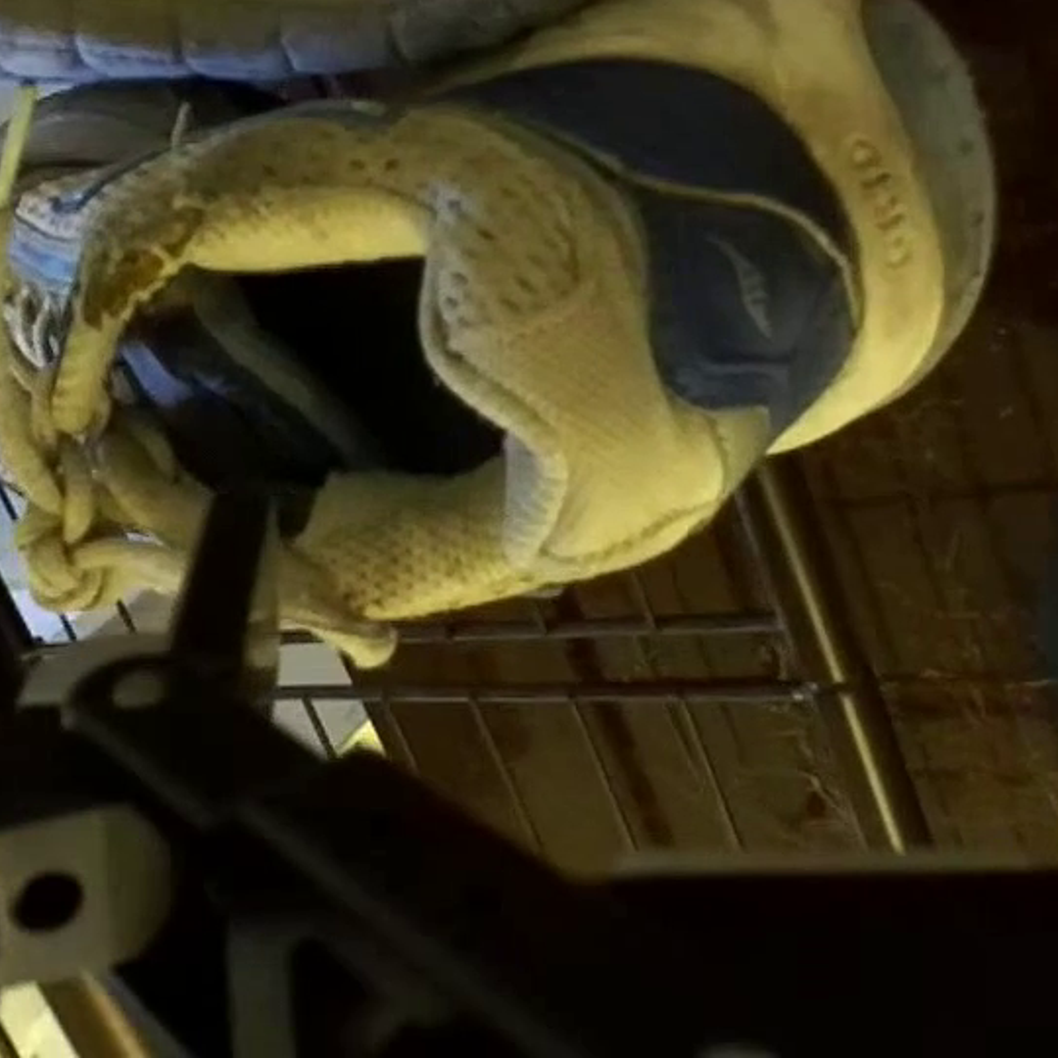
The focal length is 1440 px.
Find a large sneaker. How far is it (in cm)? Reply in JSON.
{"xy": [480, 306], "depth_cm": 17.3}
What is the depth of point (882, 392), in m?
0.227
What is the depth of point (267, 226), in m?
0.207
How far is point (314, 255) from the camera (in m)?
0.209
